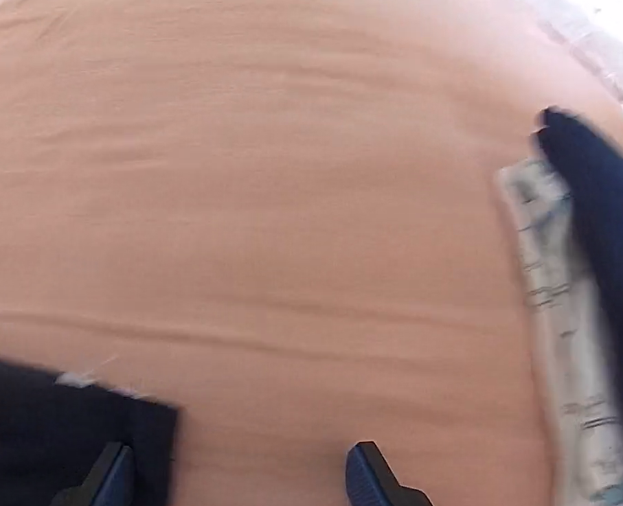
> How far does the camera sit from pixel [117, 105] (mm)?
202
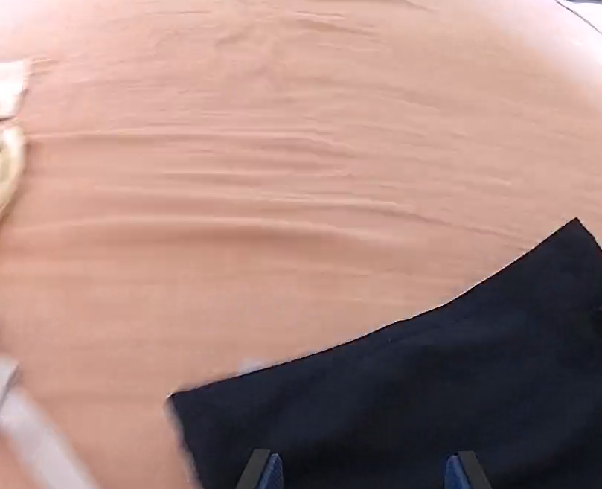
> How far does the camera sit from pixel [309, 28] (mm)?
436
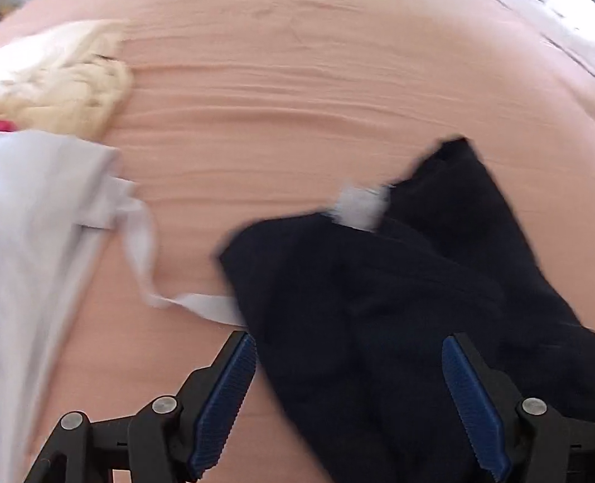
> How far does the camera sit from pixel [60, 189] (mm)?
195
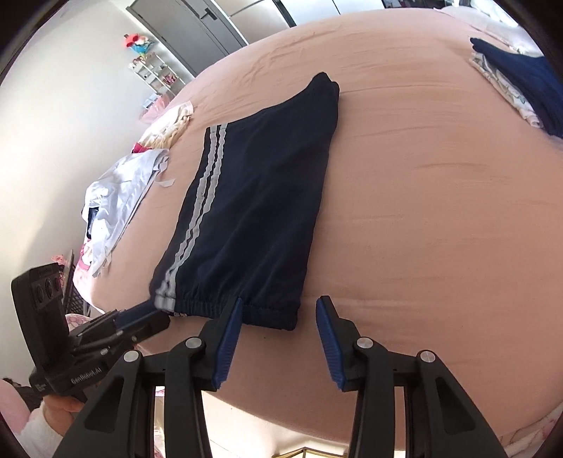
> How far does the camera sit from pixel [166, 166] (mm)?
386
